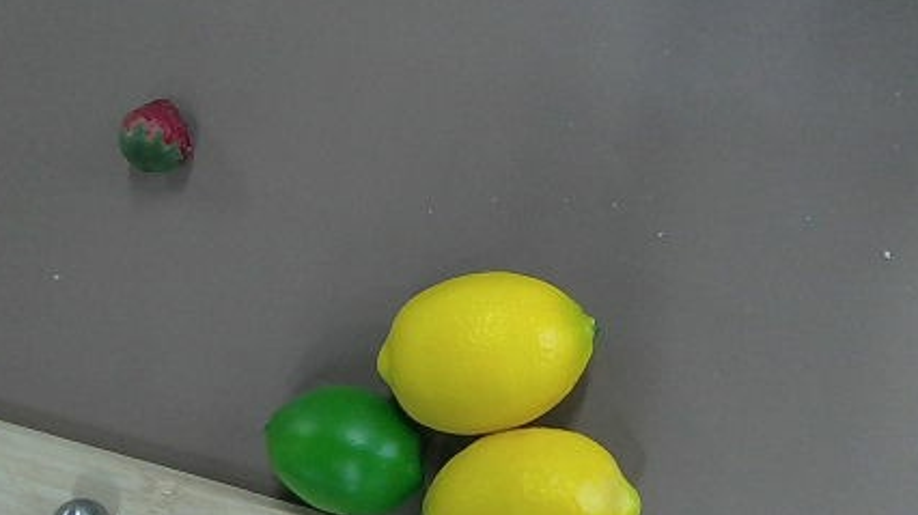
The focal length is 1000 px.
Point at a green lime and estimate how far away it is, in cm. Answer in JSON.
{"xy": [343, 449], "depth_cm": 41.2}
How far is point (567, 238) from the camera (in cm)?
45.2
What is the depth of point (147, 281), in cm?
48.2
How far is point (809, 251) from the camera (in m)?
0.43
